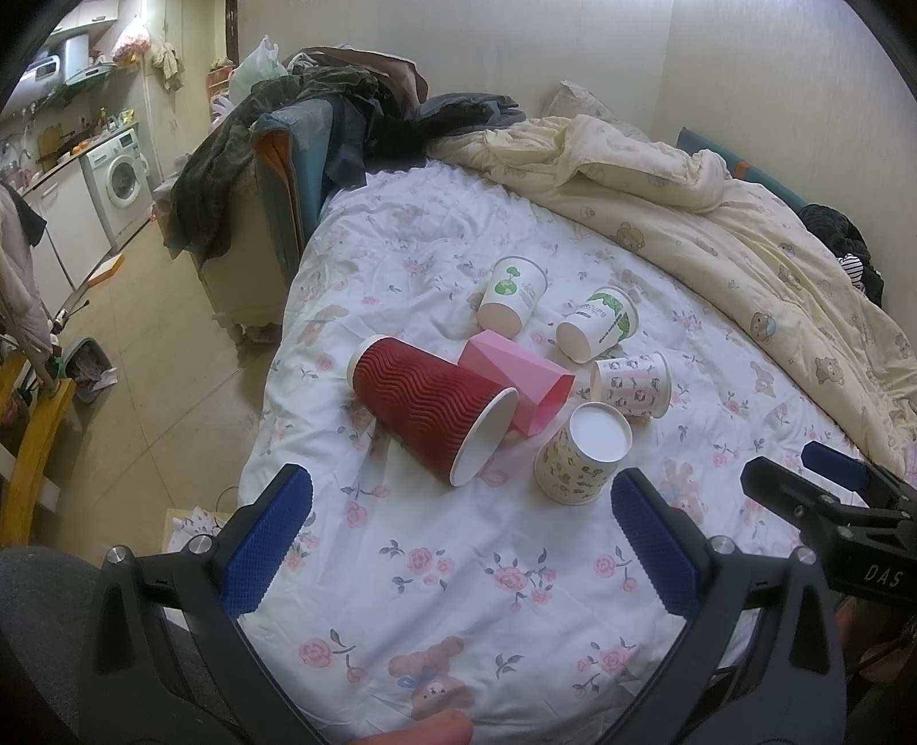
The red ribbed cup near (x=441, y=407) is fixed in place; which horizontal direction should the panda-print cup near (x=635, y=386) be shifted to reach it?
left

Is the red ribbed cup near (x=441, y=407) too wide for a 0.04 m grip?
Yes.

The patterned cream cup near (x=574, y=464) needs to end up where the panda-print cup near (x=635, y=386) is; how far left/right, up/down and forward/back should it go by the camera's axes? Measure in metres. Count right and down and forward as positive.
[0.080, -0.054, 0.058]

